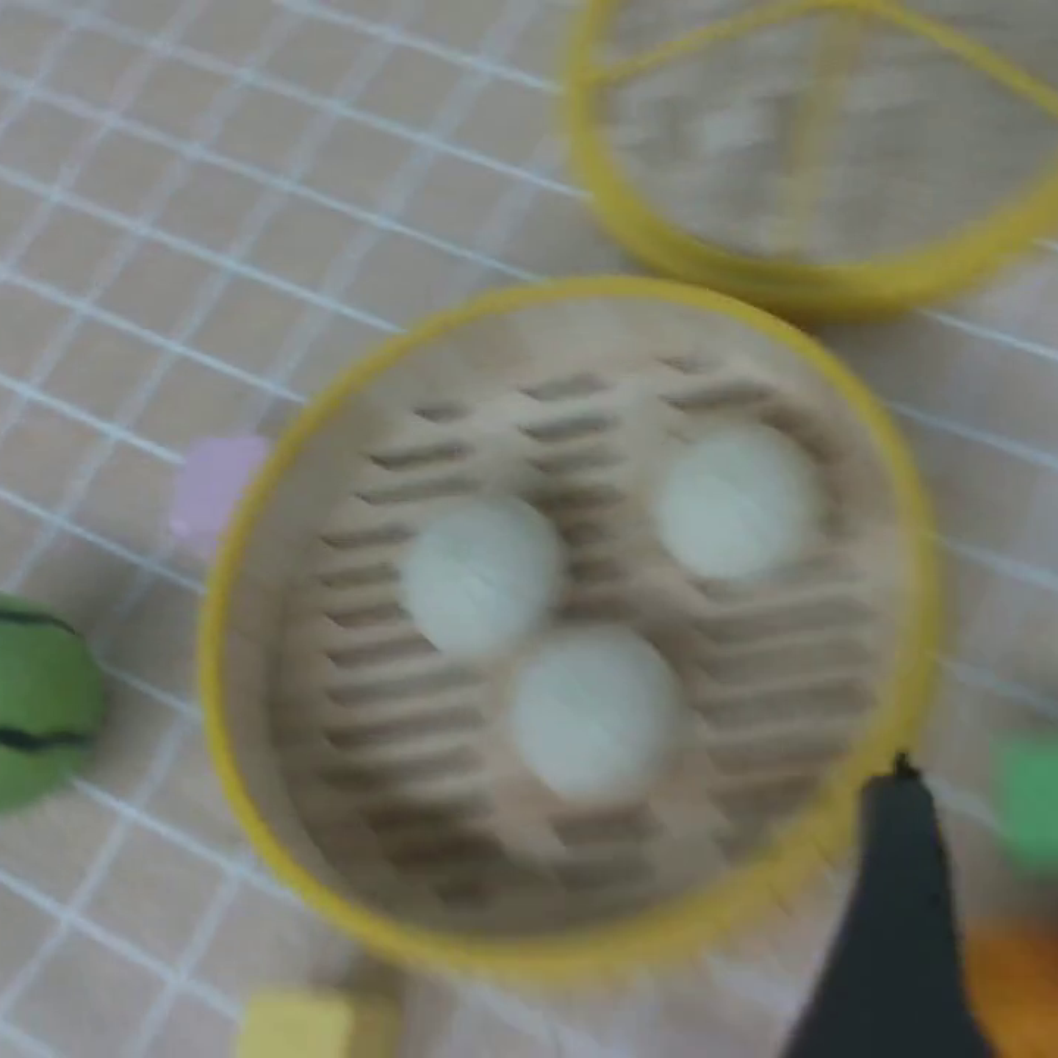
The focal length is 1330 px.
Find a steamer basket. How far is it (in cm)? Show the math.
Location: (228, 588)
Endpoints: (235, 814), (909, 451)
Span in pixels = √((909 - 235)² + (814 - 451)²) = 766 px
Physical span ≈ 22.2 cm
Distance = focal length × physical span / span in pixels = 1330 × 22.2 / 766 = 38.5 cm
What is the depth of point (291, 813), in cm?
40.2
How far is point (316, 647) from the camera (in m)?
0.43
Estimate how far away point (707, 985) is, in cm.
40.9
